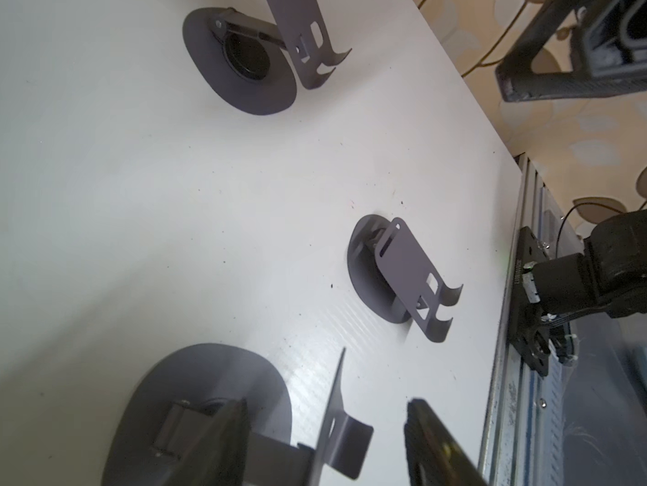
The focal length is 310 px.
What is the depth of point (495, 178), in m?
0.458
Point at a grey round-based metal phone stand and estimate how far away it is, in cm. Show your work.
Location: (397, 281)
Opposite edges: (354, 228), (446, 332)
Size in the image = √((446 - 354)² + (332 - 228)²) = 139 px
Actual size ≈ 10.7 cm
Depth = focal length · actual size / size in the image = 310 · 10.7 / 139 = 23.9 cm
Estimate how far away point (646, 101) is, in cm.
47.9
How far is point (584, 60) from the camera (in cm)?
11.2
